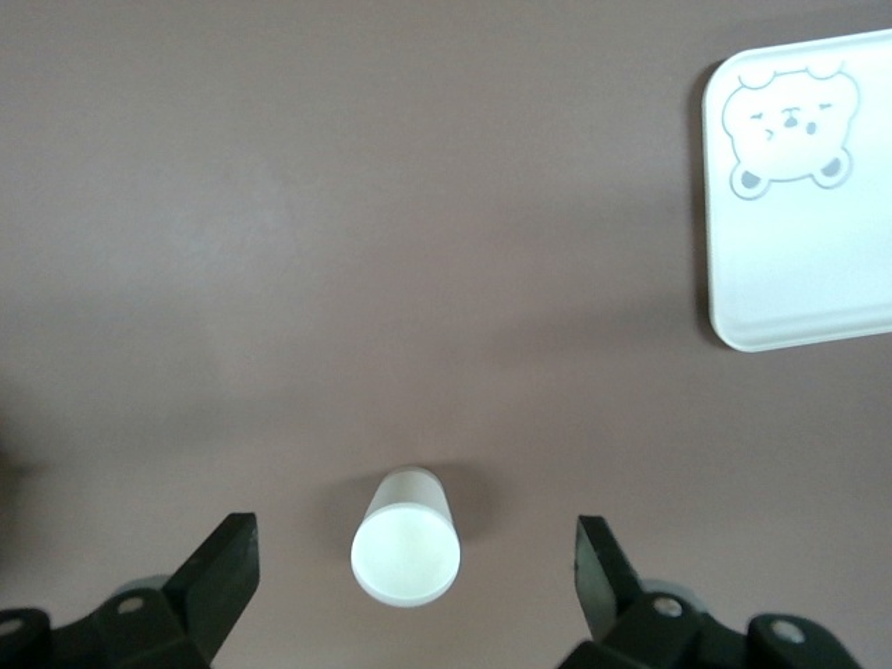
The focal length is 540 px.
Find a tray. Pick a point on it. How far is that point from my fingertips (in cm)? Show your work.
Where the fingertips would meet: at (416, 544), depth ≈ 16.4 cm
Tray: at (797, 114), depth ≈ 39.8 cm
Ahead = object depth - fingertip depth = 39.8 - 16.4 = 23.4 cm
Right of the fingertips ≈ 26.9 cm
Down from the fingertips ≈ -23.0 cm
Total distance = sqrt(ahead^2 + right^2 + down^2) = sqrt(23.4^2 + 26.9^2 + (-23.0)^2) = 42.4 cm
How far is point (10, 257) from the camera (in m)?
0.406
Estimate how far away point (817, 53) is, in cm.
38.9
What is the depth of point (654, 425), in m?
0.450
